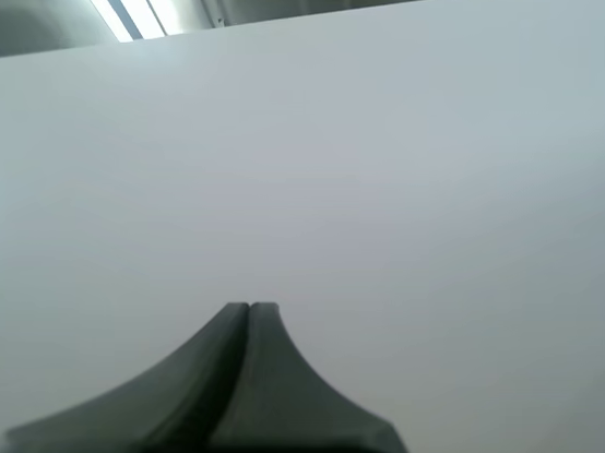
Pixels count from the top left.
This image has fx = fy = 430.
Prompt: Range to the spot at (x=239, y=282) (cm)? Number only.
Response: 50.4

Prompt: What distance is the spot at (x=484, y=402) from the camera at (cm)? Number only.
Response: 46.2

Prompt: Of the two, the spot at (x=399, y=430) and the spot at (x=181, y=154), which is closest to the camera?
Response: spot at (x=399, y=430)

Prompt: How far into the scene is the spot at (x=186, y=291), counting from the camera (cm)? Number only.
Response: 50.7

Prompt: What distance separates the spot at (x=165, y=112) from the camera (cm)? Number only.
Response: 56.1

